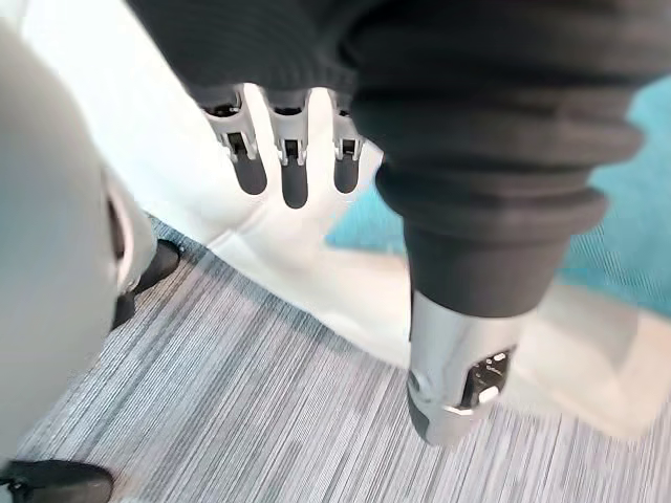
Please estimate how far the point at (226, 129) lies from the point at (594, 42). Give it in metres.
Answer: Looks like 0.117 metres.
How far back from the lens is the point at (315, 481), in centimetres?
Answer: Close to 61.5 centimetres.
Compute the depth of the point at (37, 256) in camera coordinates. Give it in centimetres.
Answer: The camera is 11.5 centimetres from the point at (37, 256).
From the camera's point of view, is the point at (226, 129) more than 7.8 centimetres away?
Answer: Yep.
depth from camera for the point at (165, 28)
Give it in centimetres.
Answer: Roughly 6.0 centimetres from the viewpoint.
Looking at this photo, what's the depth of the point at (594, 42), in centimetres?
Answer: Its depth is about 3.8 centimetres.
